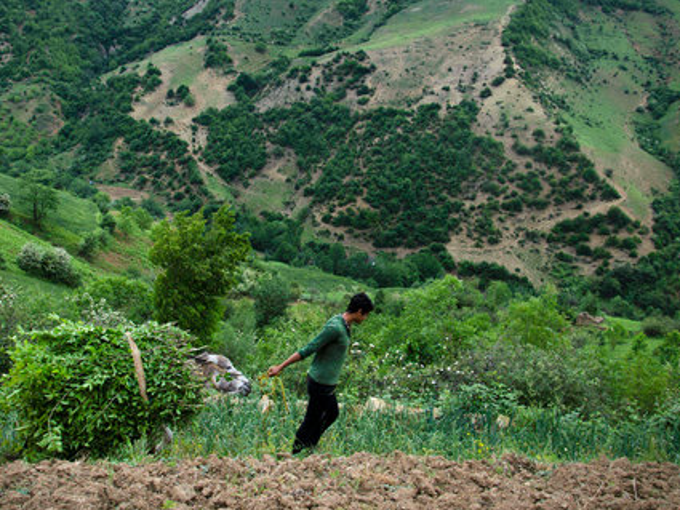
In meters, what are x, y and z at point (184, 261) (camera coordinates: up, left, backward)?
(-0.24, 5.86, -19.01)

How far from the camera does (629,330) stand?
52.0 metres

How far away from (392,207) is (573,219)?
23.4 meters

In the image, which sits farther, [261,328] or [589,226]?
[589,226]

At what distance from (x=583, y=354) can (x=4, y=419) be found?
52.3 feet

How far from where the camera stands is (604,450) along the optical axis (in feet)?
21.8

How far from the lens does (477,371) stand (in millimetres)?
10806

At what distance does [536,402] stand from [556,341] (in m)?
13.9

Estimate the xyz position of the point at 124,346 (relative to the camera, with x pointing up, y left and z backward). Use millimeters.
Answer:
(-908, 2157, -5018)

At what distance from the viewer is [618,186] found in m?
74.8

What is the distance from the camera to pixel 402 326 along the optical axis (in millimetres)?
22397

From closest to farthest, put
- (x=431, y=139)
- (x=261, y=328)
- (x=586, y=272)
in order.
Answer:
(x=261, y=328)
(x=586, y=272)
(x=431, y=139)

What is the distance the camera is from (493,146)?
2982 inches

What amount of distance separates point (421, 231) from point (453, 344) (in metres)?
54.6

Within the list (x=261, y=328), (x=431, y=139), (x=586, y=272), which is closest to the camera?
(x=261, y=328)

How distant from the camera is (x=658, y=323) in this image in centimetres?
5353

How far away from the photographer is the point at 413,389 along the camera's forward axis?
34.0 feet

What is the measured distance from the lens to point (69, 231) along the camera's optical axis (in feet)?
145

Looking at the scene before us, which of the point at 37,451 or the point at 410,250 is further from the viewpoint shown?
the point at 410,250

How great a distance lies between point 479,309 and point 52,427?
46.7 metres

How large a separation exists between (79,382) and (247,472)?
1.77m

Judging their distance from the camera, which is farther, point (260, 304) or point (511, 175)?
point (511, 175)

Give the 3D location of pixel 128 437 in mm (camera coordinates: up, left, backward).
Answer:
(-1793, 2086, -5008)
